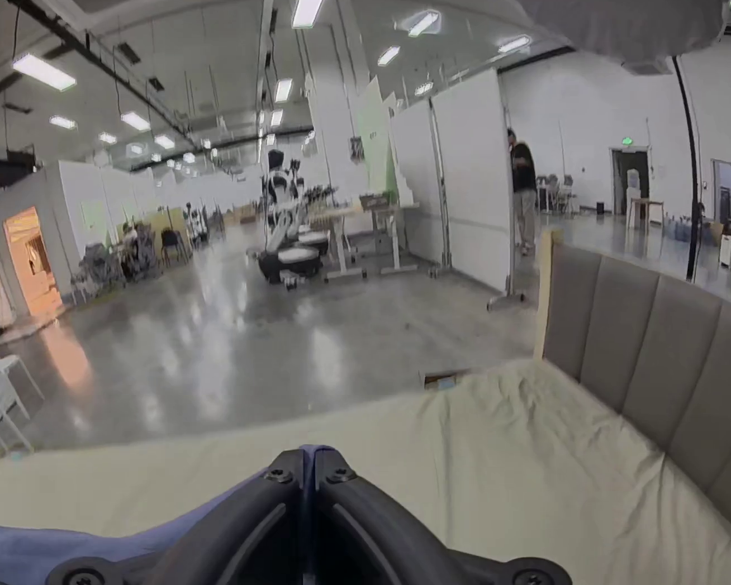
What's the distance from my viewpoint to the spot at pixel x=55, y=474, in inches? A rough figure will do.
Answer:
18 inches
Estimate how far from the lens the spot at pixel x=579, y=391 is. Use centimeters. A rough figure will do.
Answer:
69 centimeters
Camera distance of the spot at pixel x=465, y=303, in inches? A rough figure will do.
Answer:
101 inches
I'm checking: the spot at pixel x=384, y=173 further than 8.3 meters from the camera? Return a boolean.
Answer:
False
